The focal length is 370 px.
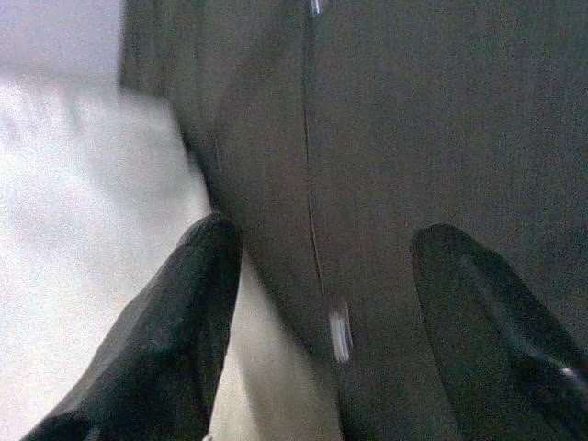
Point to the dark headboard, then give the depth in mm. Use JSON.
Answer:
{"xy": [394, 183], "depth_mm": 176}

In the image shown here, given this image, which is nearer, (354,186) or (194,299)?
(194,299)

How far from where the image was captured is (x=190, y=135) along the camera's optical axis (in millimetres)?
408

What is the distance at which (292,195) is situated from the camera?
248 millimetres

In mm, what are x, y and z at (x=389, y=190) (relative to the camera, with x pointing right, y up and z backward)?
(45, 13, -179)

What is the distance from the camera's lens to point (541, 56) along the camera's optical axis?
0.412ft

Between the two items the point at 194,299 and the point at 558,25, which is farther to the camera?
the point at 558,25

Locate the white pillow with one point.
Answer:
(73, 231)

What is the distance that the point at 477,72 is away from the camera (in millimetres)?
143

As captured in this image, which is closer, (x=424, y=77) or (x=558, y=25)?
(x=558, y=25)

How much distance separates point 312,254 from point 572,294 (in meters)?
0.136

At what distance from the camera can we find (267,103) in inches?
10.88

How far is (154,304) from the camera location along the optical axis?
0.203 feet

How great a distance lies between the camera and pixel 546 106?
0.125m

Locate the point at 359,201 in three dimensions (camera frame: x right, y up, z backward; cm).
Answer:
(3.4, 0.8, -19.6)

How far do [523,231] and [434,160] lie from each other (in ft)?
0.150

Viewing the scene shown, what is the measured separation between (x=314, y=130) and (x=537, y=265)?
0.142m

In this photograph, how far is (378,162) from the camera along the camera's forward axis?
184 millimetres

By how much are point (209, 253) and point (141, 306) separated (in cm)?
1.7
